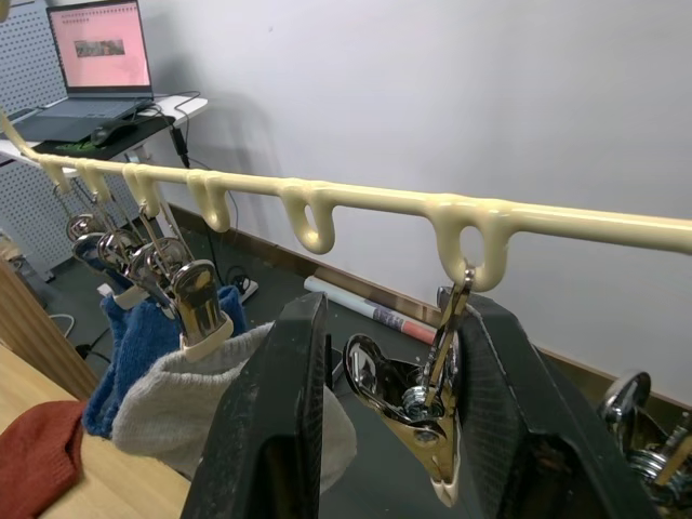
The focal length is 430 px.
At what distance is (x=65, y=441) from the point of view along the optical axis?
34.7cm

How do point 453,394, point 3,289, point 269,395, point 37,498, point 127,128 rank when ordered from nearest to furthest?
point 269,395
point 453,394
point 37,498
point 3,289
point 127,128

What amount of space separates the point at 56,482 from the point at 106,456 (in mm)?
36

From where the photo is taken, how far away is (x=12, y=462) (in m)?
0.341

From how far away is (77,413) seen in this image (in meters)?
0.368

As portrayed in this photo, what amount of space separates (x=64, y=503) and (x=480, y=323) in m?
0.386

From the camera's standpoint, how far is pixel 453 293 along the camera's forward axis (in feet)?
0.278

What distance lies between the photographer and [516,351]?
70 mm

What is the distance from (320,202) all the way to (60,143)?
1157 mm

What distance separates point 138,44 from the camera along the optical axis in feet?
3.561

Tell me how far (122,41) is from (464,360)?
1.332m

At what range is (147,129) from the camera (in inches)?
38.72

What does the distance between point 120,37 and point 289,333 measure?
132.3 cm

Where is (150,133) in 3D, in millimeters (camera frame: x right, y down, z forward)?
(-455, -286, 966)

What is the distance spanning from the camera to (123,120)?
1020mm

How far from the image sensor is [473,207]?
0.083 m

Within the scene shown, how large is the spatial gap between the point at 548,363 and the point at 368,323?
1.207 metres

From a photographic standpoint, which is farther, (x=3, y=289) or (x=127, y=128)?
(x=127, y=128)

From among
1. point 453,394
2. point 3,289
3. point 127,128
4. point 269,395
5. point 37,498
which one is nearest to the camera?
point 269,395

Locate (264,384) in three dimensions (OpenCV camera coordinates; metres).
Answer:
(-0.013, 0.020, 0.067)

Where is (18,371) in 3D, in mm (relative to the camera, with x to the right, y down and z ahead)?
(-332, 115, 420)

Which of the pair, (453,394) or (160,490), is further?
(160,490)

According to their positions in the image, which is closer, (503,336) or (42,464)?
(503,336)
